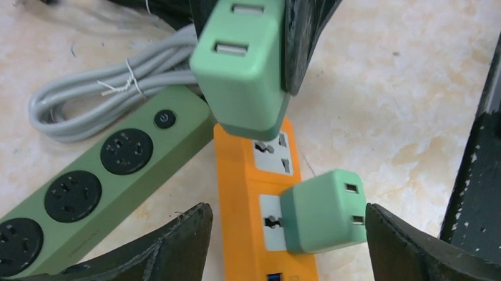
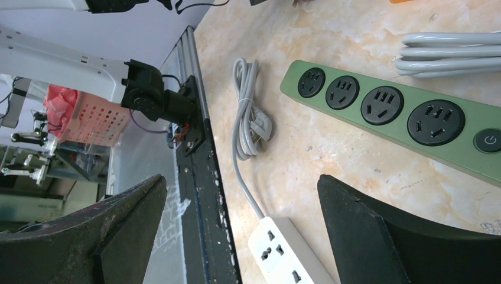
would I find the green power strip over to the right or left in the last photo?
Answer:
right
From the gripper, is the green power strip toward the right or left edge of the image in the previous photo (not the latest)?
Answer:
left
